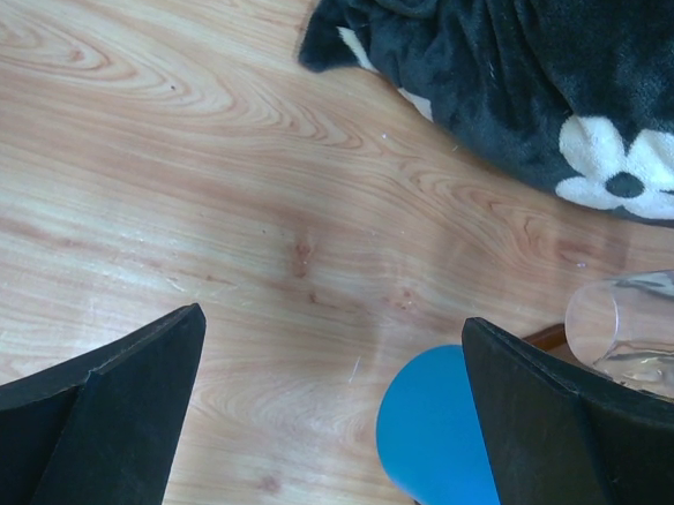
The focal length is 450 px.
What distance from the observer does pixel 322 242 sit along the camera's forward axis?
0.343 m

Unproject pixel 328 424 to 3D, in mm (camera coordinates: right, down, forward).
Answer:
(-7, 132, 339)

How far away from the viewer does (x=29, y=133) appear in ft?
0.939

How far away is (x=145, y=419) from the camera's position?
0.344 ft

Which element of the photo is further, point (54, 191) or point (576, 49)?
point (54, 191)

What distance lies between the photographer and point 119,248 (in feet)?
0.984

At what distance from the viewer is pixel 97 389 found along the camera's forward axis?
0.275ft

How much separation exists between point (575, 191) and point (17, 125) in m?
0.373

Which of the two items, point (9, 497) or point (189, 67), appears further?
point (189, 67)

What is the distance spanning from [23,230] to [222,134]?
143 millimetres

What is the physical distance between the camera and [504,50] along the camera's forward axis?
271 mm

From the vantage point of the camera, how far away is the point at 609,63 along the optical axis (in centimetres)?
23.2

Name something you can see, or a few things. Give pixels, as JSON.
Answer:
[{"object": "clear wine glass", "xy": [637, 331]}, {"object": "blue wine glass", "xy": [435, 429]}]

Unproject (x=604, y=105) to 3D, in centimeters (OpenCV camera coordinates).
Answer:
(14.7, -8.1, 24.9)

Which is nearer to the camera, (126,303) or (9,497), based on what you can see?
(9,497)

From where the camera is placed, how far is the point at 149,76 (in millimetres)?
309

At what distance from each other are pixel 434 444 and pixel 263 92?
0.862 ft

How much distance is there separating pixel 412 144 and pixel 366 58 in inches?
2.96
